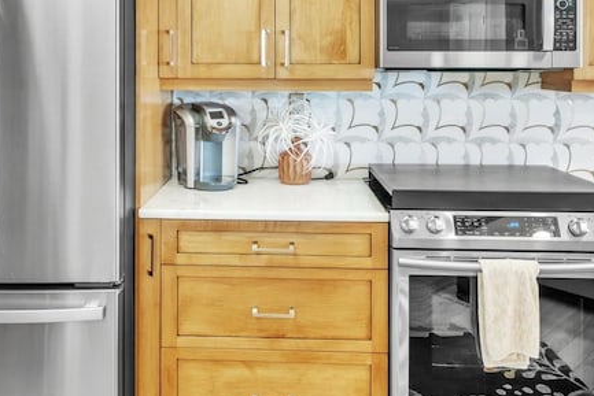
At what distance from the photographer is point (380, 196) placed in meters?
2.42

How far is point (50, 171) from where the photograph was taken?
195 centimetres

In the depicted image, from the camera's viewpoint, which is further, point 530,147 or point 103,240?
point 530,147

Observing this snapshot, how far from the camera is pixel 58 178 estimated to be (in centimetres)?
196

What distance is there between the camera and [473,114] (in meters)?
2.84

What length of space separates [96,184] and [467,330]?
1.23m

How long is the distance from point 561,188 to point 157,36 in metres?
1.49

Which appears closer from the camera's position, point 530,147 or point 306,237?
point 306,237

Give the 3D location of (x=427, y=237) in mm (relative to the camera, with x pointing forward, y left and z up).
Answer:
(2125, -401, -122)

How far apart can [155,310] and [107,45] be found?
2.83 ft

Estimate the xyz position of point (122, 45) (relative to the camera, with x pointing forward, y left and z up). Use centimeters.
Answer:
(202, 53, 46)

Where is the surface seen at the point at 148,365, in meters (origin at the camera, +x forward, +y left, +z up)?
(2.22, 0.49, -0.55)

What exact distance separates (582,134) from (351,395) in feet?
4.87

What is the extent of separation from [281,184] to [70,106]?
1.02m

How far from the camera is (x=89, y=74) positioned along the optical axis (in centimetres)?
194

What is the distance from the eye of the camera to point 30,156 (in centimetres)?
193

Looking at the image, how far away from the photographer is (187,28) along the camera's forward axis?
2493 mm

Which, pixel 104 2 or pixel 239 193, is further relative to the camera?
pixel 239 193

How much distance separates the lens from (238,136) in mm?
2614

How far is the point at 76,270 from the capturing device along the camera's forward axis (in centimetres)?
199

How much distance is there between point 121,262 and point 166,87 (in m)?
0.80
